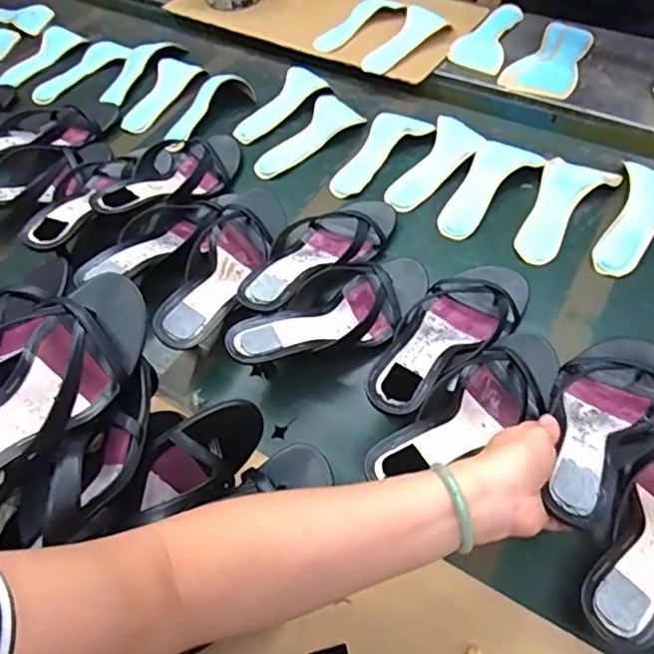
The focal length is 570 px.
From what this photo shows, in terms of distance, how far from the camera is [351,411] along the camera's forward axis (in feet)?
1.881

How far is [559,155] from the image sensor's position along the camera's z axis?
30.51 inches

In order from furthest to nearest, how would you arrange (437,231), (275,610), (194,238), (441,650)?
(437,231) > (194,238) > (441,650) > (275,610)

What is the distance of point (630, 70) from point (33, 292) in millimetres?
855

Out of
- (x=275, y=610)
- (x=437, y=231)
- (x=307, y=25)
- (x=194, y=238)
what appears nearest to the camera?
(x=275, y=610)

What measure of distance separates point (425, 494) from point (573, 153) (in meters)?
0.593

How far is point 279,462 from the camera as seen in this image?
0.500 m

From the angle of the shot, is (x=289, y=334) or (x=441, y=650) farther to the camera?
(x=289, y=334)

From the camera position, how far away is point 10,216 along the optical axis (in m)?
0.750

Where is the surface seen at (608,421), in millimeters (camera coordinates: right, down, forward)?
(255, 85, 516)

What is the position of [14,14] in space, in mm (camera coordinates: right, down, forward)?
(-611, -611, 1117)

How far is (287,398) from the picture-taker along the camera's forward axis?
0.584 metres

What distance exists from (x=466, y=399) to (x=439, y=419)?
2.17 inches

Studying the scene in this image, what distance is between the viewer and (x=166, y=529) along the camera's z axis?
0.356m

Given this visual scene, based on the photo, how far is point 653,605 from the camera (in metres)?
0.411

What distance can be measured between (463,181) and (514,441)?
1.424ft

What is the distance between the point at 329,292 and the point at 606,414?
304mm

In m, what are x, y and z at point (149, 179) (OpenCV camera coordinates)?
(-0.226, -0.187, 0.726)

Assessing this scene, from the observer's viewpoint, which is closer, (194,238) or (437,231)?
(194,238)

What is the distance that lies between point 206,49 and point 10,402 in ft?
2.632

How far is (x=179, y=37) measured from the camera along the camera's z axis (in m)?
1.049

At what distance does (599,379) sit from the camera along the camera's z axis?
0.546 meters
